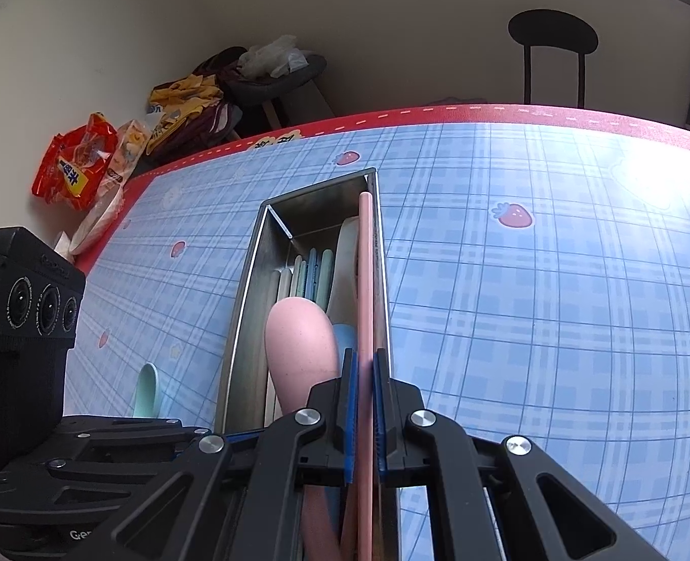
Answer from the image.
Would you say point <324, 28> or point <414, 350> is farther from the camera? point <324, 28>
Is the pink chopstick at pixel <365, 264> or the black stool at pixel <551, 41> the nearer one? pink chopstick
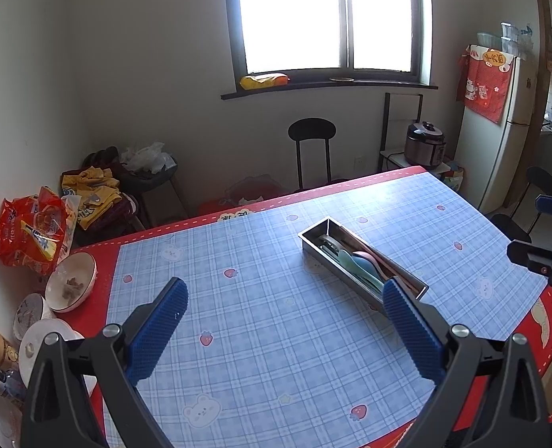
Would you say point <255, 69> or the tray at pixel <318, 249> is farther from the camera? point <255, 69>
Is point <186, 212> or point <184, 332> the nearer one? point <184, 332>
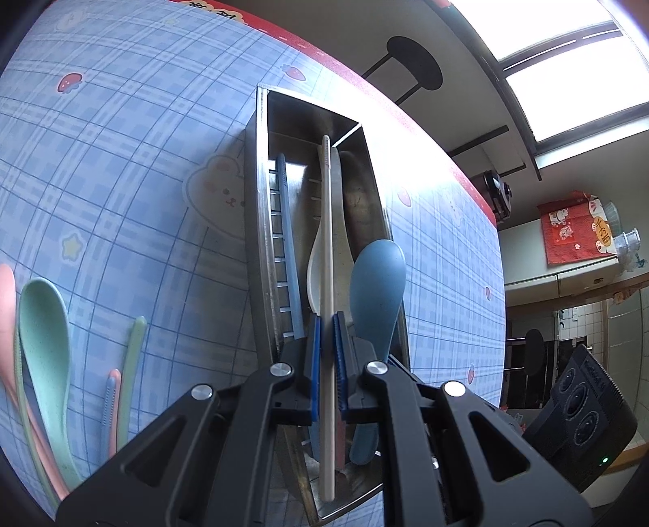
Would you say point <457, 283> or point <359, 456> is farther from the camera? point <457, 283>
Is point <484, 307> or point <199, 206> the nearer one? point <199, 206>
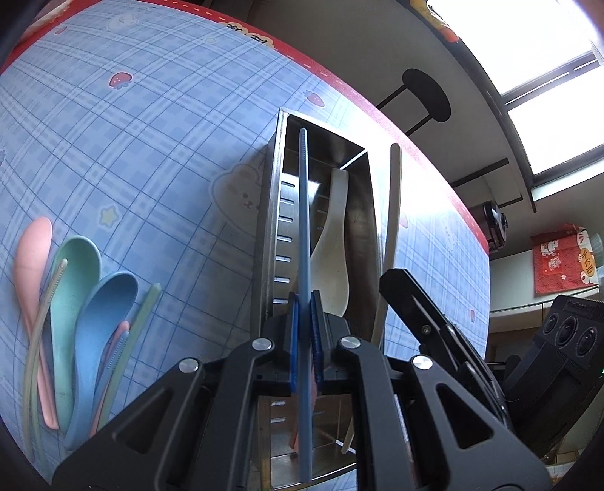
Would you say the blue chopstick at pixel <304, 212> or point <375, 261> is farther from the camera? point <375, 261>
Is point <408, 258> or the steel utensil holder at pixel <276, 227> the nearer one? steel utensil holder at pixel <276, 227>
